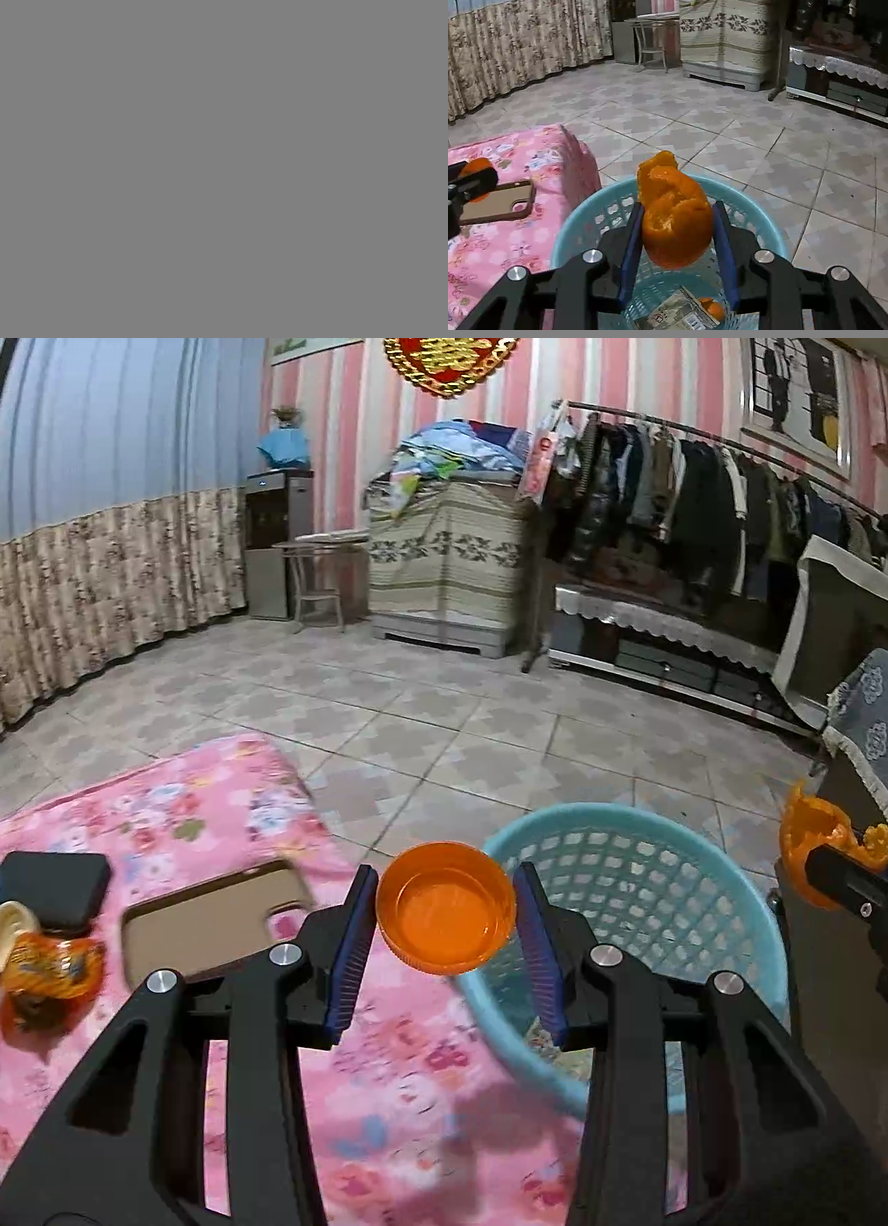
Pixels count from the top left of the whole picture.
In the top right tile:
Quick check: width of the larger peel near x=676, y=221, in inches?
1.1in
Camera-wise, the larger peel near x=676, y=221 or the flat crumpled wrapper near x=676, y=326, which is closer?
The larger peel
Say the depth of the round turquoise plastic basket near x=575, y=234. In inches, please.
10.6in
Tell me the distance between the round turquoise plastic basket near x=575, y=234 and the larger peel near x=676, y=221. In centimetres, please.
22.2cm
